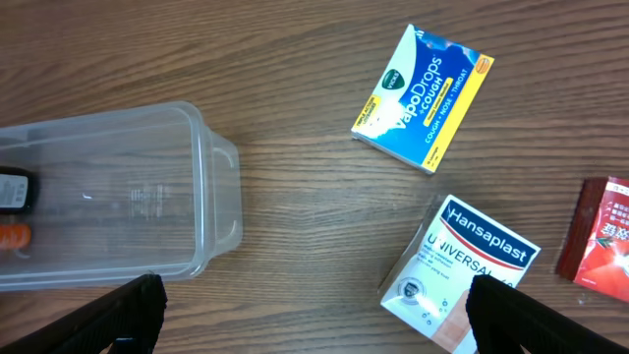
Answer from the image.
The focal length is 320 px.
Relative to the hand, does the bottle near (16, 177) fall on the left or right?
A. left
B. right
A
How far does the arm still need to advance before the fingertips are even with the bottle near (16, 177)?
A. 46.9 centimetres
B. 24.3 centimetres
B
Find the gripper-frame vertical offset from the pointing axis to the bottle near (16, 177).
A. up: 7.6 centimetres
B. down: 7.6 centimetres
B
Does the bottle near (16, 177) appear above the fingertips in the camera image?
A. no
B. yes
B
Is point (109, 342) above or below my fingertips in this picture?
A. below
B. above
A
